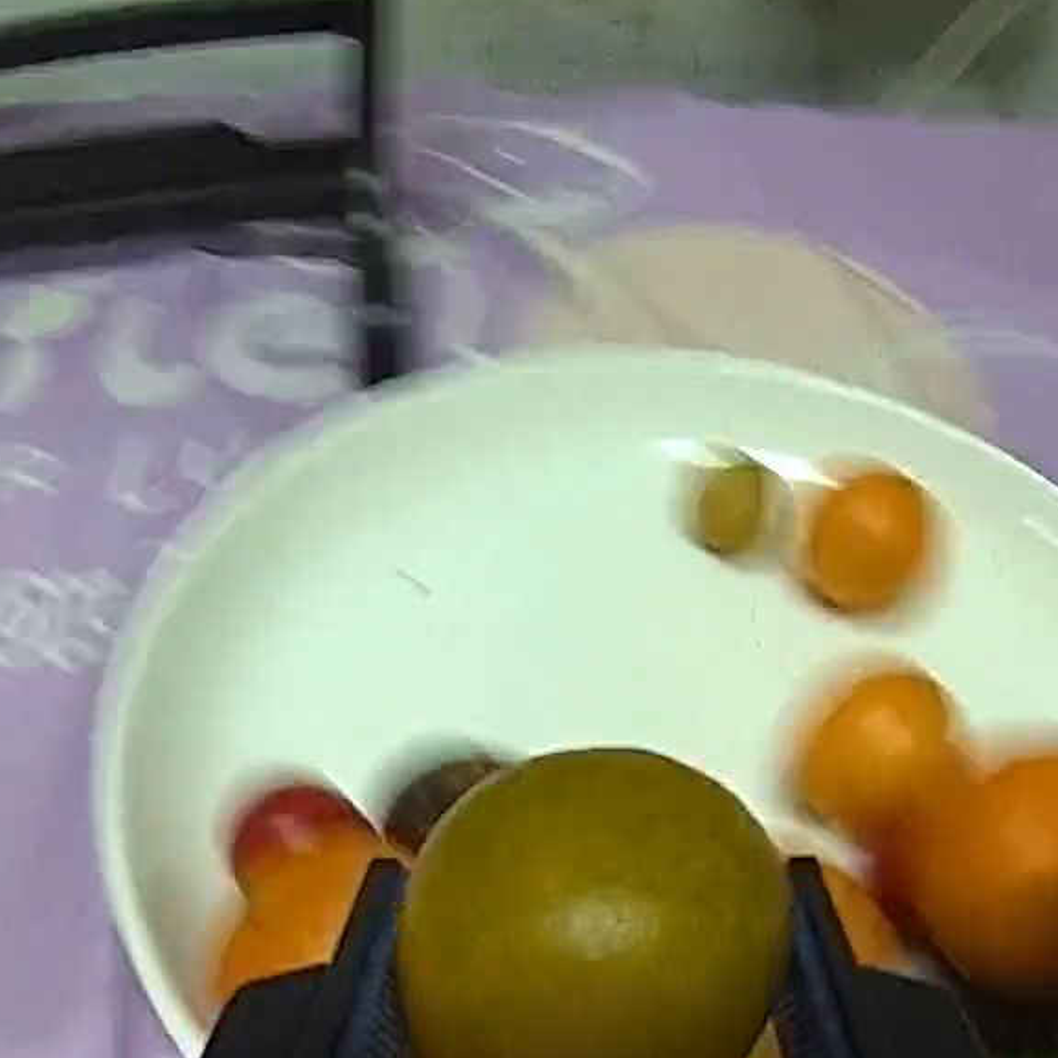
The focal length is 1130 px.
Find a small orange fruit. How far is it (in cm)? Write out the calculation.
Pixel: (867, 539)
Edges: (844, 610), (891, 471)
Size in the image = sqrt((891 - 844)^2 + (610 - 471)^2) = 147 px
Real size ≈ 3.7 cm
Depth = focal length * real size / size in the image = 1130 * 3.7 / 147 = 28.4 cm
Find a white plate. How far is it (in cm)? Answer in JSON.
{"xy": [460, 555], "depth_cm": 29.0}
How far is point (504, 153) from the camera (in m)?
0.46
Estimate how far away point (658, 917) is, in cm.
9.4
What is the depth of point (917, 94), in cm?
102.0
